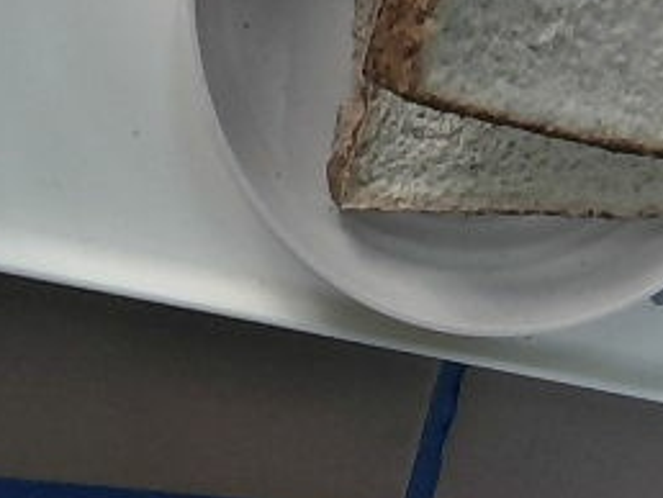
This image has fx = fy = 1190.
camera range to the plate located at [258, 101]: 31.9 cm.
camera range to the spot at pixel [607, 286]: 35.6 cm.
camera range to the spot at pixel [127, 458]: 33.3 cm.
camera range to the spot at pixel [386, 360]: 35.7 cm.
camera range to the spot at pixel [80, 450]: 32.7 cm.
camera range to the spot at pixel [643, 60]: 31.2 cm.
